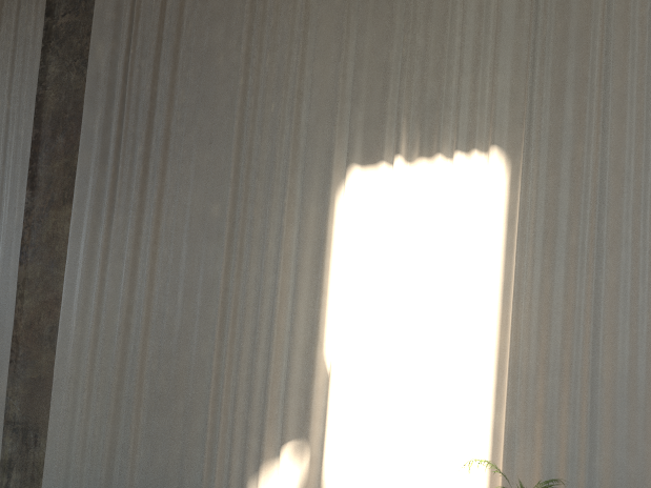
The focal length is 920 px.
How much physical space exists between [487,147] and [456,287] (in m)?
1.37

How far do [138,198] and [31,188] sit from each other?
2273 millimetres

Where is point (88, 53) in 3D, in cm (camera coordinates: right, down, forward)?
(-305, -240, 1301)

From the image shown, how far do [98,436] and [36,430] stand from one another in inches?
52.7

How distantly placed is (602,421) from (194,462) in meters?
4.62

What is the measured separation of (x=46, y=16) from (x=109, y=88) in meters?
2.04

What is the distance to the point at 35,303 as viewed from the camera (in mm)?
12461

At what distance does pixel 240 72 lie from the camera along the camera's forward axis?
1106cm

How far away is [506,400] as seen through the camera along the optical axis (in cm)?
813

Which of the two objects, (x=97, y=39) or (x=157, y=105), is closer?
(x=157, y=105)

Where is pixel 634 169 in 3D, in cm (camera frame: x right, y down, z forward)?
(270, -65, 818)

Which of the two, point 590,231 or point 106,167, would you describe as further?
point 106,167

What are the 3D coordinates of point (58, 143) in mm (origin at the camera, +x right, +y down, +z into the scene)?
(-3490, -1259, 12940)

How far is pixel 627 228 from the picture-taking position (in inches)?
317

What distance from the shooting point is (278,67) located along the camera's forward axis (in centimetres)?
1086

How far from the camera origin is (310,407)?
936 centimetres

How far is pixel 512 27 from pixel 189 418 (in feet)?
17.2

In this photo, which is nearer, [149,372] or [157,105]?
[149,372]

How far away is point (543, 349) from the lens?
8.15 meters

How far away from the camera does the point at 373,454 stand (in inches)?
344

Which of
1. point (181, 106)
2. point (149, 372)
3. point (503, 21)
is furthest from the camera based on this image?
point (181, 106)

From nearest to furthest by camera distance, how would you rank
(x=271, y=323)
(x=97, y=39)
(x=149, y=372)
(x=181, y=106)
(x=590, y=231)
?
(x=590, y=231)
(x=271, y=323)
(x=149, y=372)
(x=181, y=106)
(x=97, y=39)

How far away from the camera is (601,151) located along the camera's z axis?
8363mm
